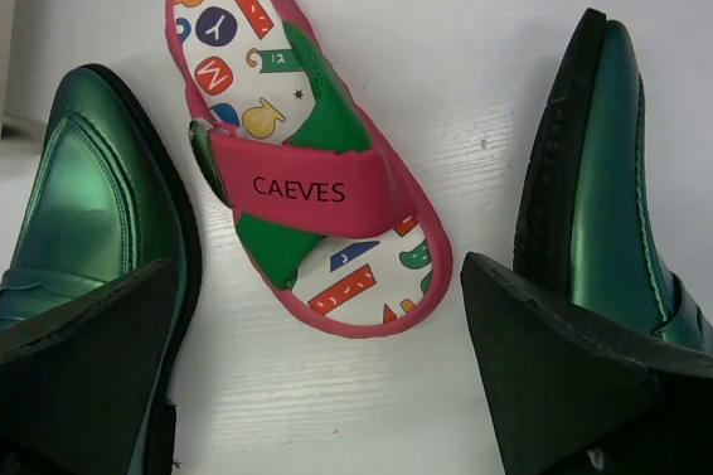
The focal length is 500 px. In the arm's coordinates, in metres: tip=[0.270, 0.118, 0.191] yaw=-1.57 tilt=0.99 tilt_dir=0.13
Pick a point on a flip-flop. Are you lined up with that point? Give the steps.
Flip-flop: pixel (339, 228)
Where the gripper would land, going straight down: (373, 261)
Offset right in the image ≈ -0.010 m
Offset up in the image ≈ 0.016 m
Image right, in the arm's axes = (cos(yaw), sin(yaw)) = (cos(-1.57), sin(-1.57)) = (0.001, -1.000)
Image up, in the arm's axes = (-sin(yaw), cos(yaw)) = (1.000, 0.001)
Move = offset right · image right + offset up · image up = -0.010 · (0.001, -1.000) + 0.016 · (1.000, 0.001) = (0.016, 0.010) m
Goal = tip + move = (0.270, 0.118) + (0.016, 0.010) = (0.286, 0.128) m
Length of the move = √(0.016² + 0.010²) = 0.019 m
Lined up (within 0.02 m)? 0.019 < 0.02, so yes
